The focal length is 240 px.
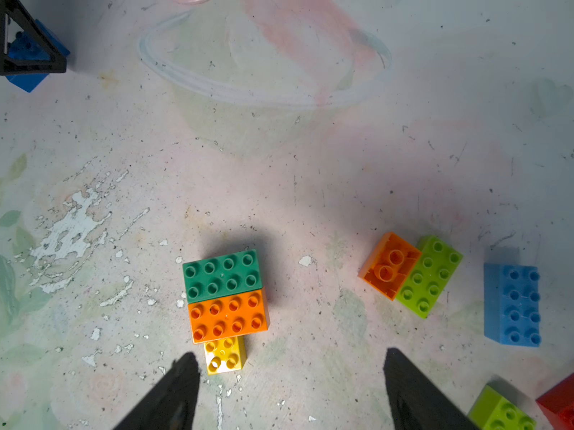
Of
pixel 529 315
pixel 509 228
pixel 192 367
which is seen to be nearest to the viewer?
pixel 192 367

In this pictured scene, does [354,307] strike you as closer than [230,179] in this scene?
Yes

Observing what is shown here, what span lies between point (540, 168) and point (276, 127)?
0.262 meters

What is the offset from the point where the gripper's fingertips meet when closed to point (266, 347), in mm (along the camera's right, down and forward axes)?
(-20, 67, 137)

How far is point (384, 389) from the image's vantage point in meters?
0.221

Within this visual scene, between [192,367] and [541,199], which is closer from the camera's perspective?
[192,367]

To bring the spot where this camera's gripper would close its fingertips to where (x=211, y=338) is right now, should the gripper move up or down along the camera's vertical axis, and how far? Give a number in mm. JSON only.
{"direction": "down", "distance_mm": 43}

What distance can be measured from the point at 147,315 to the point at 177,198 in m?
0.116

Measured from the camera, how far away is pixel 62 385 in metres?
0.238

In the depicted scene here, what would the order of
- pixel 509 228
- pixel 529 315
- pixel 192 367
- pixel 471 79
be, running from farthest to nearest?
pixel 471 79 > pixel 509 228 > pixel 529 315 > pixel 192 367

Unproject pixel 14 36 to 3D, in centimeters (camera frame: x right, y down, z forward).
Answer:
(-27.9, -17.1, 24.9)

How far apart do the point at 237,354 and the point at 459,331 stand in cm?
20.5

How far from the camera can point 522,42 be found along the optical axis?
0.843ft

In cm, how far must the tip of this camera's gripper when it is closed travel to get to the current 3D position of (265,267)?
14.9

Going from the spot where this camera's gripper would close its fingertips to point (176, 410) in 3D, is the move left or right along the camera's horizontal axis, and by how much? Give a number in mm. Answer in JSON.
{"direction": "left", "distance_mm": 35}

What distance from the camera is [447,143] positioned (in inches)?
9.74

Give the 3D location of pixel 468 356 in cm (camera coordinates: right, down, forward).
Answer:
(16.7, 12.1, 22.1)

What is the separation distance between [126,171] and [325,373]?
0.285m

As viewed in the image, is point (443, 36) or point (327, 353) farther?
point (443, 36)

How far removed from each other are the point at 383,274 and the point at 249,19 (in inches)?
11.65

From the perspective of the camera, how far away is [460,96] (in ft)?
0.830

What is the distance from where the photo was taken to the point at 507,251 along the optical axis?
0.230m

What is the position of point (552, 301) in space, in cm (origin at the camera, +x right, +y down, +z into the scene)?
(24.3, 7.5, 22.2)

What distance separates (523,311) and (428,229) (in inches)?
3.70

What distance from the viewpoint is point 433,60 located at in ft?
0.854

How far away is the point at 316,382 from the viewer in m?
0.225

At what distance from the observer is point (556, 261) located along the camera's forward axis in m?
0.226
